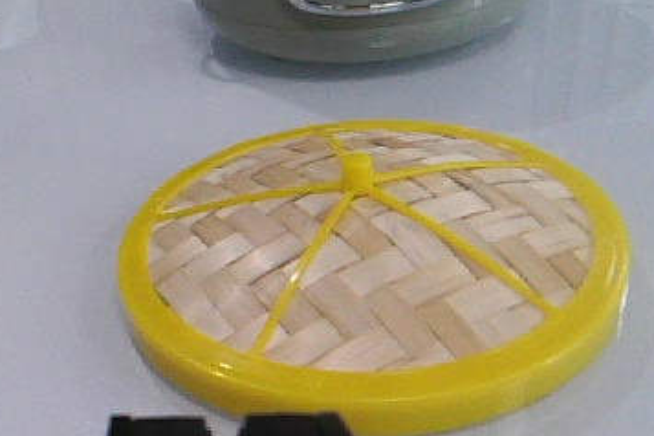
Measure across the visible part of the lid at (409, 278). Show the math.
Real size ≈ 20.7 cm
Edges: (119, 278), (625, 278)
Apparent size = 625 - 119 = 506 px
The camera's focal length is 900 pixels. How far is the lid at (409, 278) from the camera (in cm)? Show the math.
Distance from the camera = focal length * real size / apparent size = 900 * 20.7 / 506 = 36.8 cm
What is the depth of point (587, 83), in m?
0.549
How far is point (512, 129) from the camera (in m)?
0.512
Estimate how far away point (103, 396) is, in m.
0.361
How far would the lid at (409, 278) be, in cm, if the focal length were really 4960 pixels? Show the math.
Distance from the camera = focal length * real size / apparent size = 4960 * 20.7 / 506 = 202.9 cm
